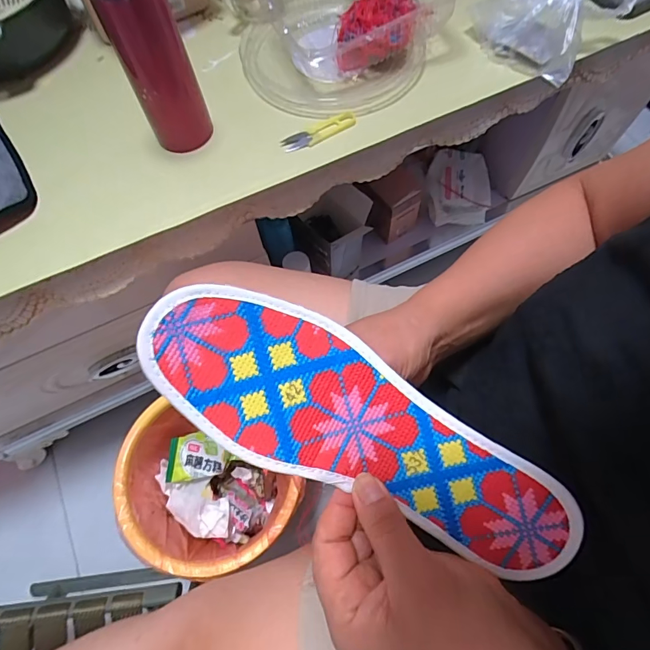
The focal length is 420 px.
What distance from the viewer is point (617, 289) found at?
9.64 inches

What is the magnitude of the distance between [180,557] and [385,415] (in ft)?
1.52

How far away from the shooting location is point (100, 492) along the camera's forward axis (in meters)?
0.84

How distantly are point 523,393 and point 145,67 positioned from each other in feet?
1.48

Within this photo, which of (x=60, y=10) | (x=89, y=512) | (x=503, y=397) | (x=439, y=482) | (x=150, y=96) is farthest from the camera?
(x=89, y=512)

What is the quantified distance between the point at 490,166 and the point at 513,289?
69.5cm

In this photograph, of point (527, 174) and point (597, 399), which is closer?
point (597, 399)

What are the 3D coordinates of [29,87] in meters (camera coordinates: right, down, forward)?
(-0.396, -0.318, 0.558)

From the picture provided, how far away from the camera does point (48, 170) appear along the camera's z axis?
19.52 inches

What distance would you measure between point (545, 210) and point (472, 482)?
237 mm

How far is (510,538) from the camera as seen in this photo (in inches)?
9.02

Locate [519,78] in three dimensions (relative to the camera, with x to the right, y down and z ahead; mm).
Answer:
(248, -314, 529)

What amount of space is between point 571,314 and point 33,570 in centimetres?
98.0

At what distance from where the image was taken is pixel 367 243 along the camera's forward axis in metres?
0.84

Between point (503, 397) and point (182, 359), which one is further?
point (503, 397)

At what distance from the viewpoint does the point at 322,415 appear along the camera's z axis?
0.23m

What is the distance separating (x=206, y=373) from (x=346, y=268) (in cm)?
63.5

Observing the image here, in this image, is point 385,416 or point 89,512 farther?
point 89,512

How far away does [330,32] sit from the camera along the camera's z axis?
0.57 meters

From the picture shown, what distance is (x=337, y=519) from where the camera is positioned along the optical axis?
227 mm

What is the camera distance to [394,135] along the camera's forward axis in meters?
0.50

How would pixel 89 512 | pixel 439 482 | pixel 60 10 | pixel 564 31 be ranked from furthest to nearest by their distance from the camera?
pixel 89 512
pixel 60 10
pixel 564 31
pixel 439 482

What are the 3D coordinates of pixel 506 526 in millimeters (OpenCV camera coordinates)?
(100, 111, 229)
